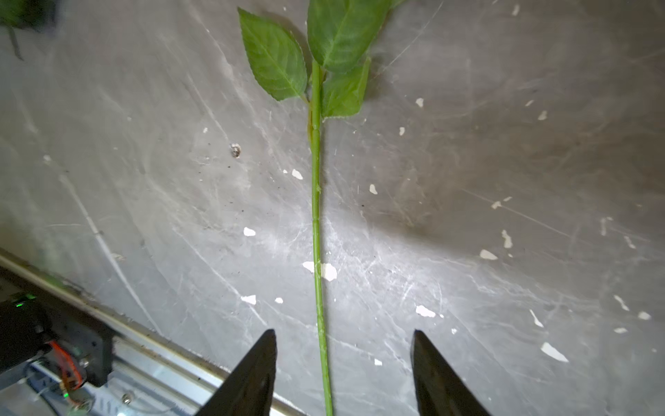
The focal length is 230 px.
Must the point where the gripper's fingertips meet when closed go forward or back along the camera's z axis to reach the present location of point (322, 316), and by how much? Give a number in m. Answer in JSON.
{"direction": "forward", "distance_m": 0.078}

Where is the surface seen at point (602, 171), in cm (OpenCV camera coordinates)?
(13.9, -1.9, 12.4)

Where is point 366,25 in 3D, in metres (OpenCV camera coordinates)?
(0.014, -0.093, 0.126)

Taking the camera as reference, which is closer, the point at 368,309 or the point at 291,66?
the point at 291,66

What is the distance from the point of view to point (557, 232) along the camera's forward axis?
0.134m

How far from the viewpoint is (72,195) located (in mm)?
219

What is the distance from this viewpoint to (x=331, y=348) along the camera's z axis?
183 mm

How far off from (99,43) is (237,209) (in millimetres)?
164

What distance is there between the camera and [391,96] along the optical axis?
5.59 inches

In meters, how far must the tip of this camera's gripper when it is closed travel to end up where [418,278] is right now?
0.081

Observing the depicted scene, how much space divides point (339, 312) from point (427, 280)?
6.7 centimetres

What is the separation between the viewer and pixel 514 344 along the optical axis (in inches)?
5.90

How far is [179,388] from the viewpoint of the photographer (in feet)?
0.748

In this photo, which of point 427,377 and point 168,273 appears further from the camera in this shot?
point 168,273

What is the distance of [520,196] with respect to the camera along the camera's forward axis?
0.443 feet

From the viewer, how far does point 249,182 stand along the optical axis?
0.572 feet

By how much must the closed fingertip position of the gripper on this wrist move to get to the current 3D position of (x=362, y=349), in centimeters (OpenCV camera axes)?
(1.6, 4.8, 8.1)

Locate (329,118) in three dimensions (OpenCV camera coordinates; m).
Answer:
(-0.006, -0.055, 0.152)

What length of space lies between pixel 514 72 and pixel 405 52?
59 mm

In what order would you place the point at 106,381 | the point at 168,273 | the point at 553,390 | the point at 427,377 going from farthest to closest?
the point at 106,381 → the point at 168,273 → the point at 553,390 → the point at 427,377

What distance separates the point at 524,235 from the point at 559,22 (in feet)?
0.343

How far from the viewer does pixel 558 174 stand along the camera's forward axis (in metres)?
0.129

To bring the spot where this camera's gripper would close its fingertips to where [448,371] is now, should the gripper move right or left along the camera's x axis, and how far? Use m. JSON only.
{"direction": "right", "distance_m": 0.033}

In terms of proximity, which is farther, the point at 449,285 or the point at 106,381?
the point at 106,381

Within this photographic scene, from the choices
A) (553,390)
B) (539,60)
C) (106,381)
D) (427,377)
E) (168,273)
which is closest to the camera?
(427,377)

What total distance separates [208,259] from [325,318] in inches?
4.23

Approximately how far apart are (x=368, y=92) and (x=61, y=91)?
10.41 inches
